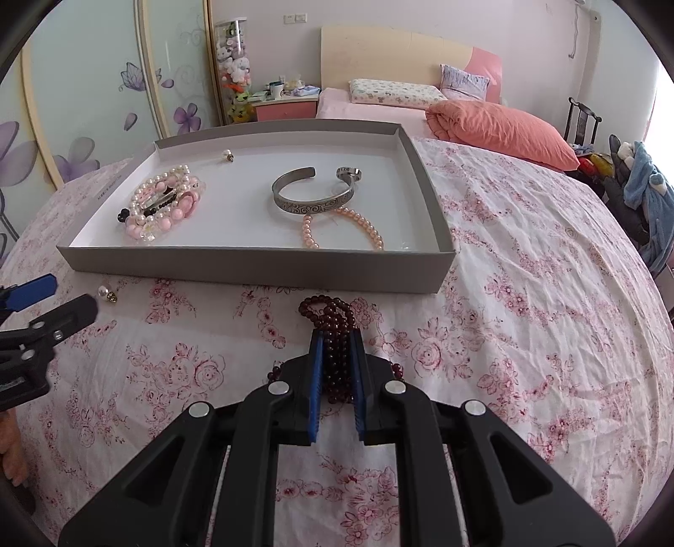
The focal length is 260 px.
distance from camera to the grey tray at (252, 262) in cm? Use a full sentence.
Answer: The distance from the camera to the grey tray at (252, 262) is 13.2 centimeters.
depth from camera for the floral bedspread at (526, 294)
In cm, please. Use a full sentence.
Answer: The floral bedspread at (526, 294) lies at roughly 14.7 centimeters from the camera.
Measure how far the grey tray at (252, 262) and the surface at (422, 199) are from each other. In cm, please. Use a full sentence.
Answer: The distance from the grey tray at (252, 262) to the surface at (422, 199) is 13.0 centimeters.
If you measured straight from the surface at (273, 325) to the floral bedspread at (526, 294) with a ruler, what would you get in cm? Use a full sentence.
Answer: The surface at (273, 325) and the floral bedspread at (526, 294) are 16.9 centimeters apart.
